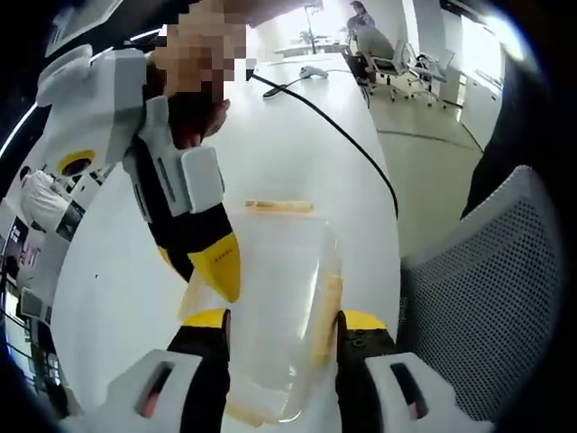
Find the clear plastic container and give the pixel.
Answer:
(279, 289)

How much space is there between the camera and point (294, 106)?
445mm

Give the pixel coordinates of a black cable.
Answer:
[345,133]

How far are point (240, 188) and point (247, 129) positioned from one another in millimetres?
208

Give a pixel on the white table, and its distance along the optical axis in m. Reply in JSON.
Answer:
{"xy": [297, 153], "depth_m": 0.320}

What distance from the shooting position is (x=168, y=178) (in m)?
0.079

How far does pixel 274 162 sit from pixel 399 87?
3.543 m

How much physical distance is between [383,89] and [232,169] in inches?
126.54

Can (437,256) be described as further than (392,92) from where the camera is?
No

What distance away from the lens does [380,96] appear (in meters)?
2.128

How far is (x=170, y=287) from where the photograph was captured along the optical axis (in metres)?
0.230

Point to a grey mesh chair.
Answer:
(487, 298)

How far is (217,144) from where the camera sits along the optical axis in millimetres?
415

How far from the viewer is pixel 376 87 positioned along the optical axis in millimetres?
2257

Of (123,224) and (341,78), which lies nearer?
(123,224)

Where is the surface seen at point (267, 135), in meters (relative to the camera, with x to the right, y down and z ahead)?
(-0.040, -0.187, 0.381)

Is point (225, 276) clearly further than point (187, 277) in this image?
No

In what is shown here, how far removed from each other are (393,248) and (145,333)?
0.365 m

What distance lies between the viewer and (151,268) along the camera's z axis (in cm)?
25.8

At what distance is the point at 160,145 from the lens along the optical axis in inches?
2.91

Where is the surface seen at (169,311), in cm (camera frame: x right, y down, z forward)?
(-16.3, 12.4, 20.9)
